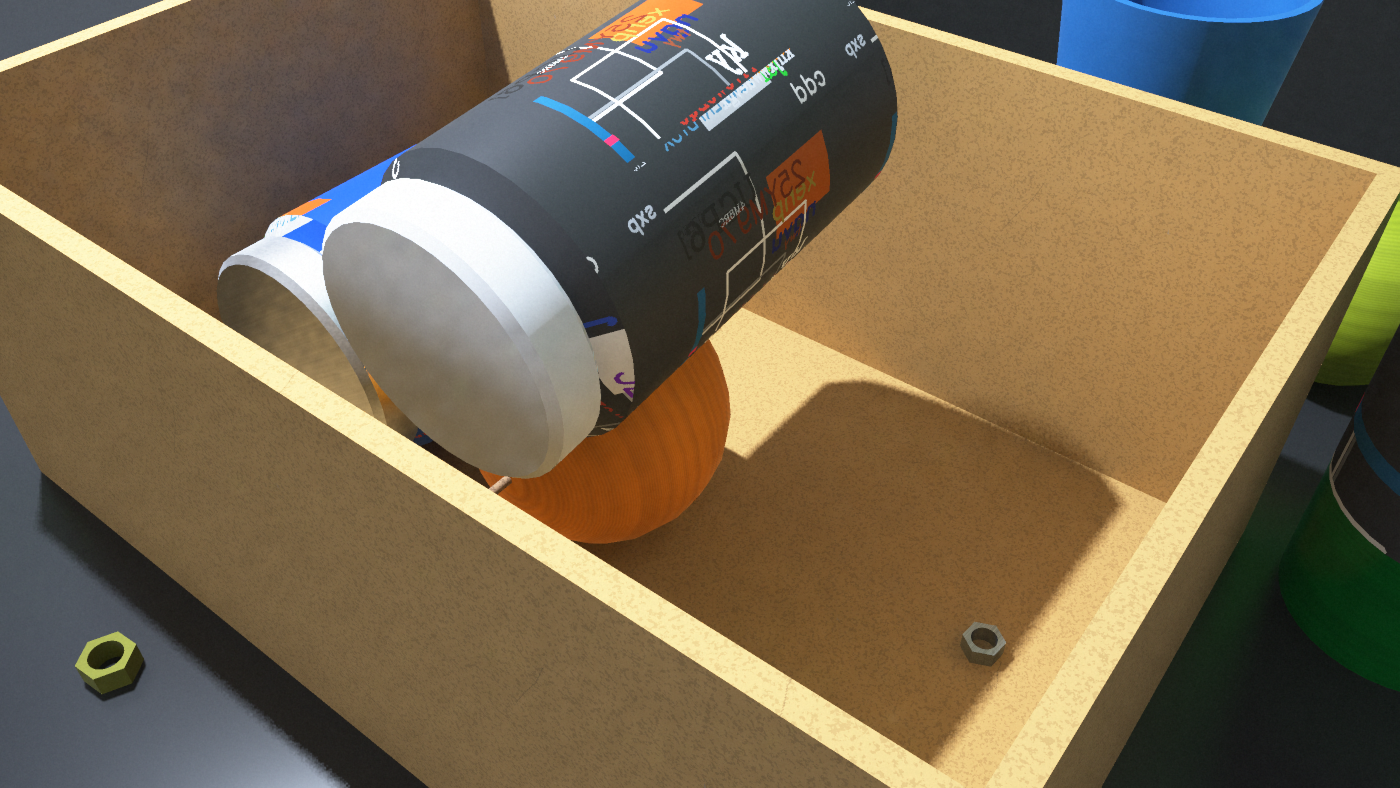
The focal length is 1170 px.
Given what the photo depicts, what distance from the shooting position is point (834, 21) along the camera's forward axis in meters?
0.265

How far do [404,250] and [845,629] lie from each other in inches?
6.31

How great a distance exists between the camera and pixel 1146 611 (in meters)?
0.168

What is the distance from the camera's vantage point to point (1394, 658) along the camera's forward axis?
293 mm

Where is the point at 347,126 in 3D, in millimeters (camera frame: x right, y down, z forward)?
(-118, -89, 389)

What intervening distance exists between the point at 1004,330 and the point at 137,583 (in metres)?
0.258

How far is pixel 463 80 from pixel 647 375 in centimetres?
23.1

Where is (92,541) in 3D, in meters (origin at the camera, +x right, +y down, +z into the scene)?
(-0.175, 0.042, 0.336)

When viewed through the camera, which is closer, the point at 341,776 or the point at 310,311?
the point at 341,776

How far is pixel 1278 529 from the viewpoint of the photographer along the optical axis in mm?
340

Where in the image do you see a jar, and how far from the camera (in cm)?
(605, 218), 21.9 cm

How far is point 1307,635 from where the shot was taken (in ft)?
1.021

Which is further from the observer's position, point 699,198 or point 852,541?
point 852,541

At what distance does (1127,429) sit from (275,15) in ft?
0.921

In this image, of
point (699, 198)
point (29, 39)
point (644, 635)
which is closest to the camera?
point (644, 635)

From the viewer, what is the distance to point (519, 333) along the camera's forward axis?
208mm

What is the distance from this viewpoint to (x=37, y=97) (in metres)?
0.304

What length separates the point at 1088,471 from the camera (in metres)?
0.353
